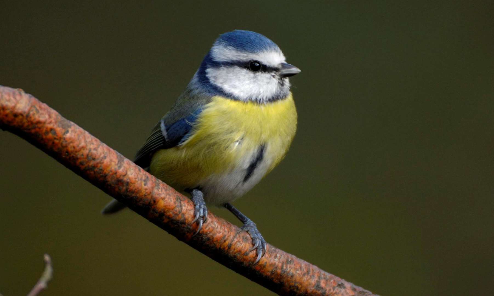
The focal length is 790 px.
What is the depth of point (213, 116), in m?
0.272
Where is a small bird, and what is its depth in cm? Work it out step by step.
Location: (224, 126)
Endpoints: (193, 221), (268, 39)
Size in pixels = sqrt((268 - 193)**2 + (221 - 39)**2) = 197 px
Real size ~ 7.0 cm
Depth = focal length * real size / size in pixels = 790 * 7.0 / 197 = 28.1 cm
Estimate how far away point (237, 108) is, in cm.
27.3
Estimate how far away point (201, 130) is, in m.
0.272
